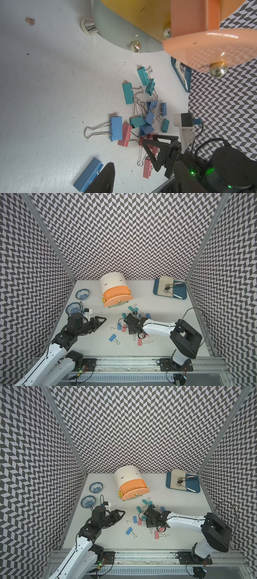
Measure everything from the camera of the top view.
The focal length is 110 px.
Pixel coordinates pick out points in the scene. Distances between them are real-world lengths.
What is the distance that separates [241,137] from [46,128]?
88.8cm

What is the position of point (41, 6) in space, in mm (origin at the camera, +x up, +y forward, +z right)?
(126, 180, -129)

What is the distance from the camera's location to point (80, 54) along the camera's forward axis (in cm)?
21.7

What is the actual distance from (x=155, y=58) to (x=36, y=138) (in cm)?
41.1

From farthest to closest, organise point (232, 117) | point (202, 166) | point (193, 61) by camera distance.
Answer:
1. point (232, 117)
2. point (202, 166)
3. point (193, 61)

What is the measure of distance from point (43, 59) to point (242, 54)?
25.9 centimetres

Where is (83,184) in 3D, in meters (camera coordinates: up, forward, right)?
(-0.144, 0.190, -0.078)

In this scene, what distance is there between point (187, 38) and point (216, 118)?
80.9cm

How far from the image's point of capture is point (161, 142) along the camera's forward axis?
24.9 centimetres

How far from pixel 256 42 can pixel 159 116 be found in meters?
0.36

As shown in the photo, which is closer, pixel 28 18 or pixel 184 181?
pixel 184 181

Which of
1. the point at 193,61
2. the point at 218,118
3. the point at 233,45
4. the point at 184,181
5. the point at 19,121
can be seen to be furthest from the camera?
the point at 218,118

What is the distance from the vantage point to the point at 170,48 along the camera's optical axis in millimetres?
91

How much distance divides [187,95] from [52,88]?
0.75m

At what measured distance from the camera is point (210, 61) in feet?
0.45

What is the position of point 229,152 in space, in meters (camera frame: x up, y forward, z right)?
(-0.084, 0.156, 0.162)

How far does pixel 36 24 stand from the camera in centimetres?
17.4

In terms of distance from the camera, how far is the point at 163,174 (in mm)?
423

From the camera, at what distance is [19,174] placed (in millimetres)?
149

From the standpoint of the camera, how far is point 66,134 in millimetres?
190

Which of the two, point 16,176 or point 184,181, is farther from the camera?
point 16,176

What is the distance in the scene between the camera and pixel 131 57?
32.2 centimetres

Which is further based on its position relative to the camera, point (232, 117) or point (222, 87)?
point (222, 87)
